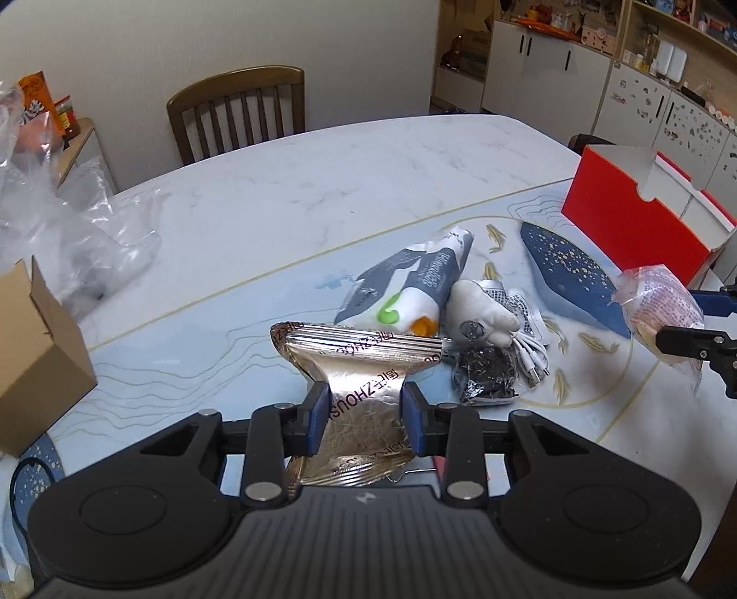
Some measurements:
[request] Which is more close to camera, pixel (203, 108) or pixel (495, 484)? Tell me briefly.
[reply] Pixel (495, 484) sits closer.
[request] Please determine whether pixel (400, 253) is closer to the camera than pixel (113, 100). Answer yes or no.
[reply] yes
[request] What's the 3D distance pixel (113, 100) to pixel (315, 156)? Tell me briefly.
[reply] approx 0.834 metres
[request] Tell me the distance between the camera and pixel (283, 267). Tell me briefly.
[reply] Roughly 0.331 metres from the viewpoint.
[request] How far off is pixel (526, 444) from whoever took this picture? Tell me briefly.
[reply] That's 0.076 metres.
[request] From the viewpoint of this shot, is pixel (315, 156) under 1 metre away? Answer yes or no.
[reply] yes
